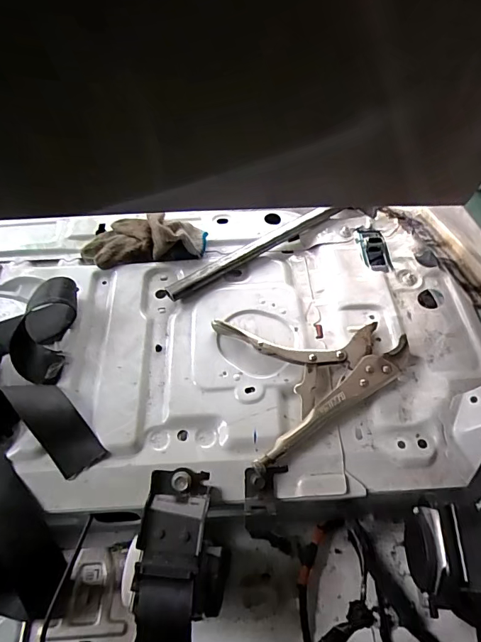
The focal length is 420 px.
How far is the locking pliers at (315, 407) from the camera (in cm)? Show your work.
Edges: (219, 335), (405, 335)
True size across the line of sight: about 20.5 cm
Size in the image = 405 - 219 = 186 px
Depth = focal length * true size / size in the image = 420 * 20.5 / 186 = 46.3 cm
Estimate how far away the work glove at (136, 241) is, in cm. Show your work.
Edges: (81, 249), (207, 234)
True size across the line of sight: about 16.9 cm
Size in the image = sqrt((207 - 81)^2 + (249 - 234)^2) = 127 px
Depth = focal length * true size / size in the image = 420 * 16.9 / 127 = 55.9 cm
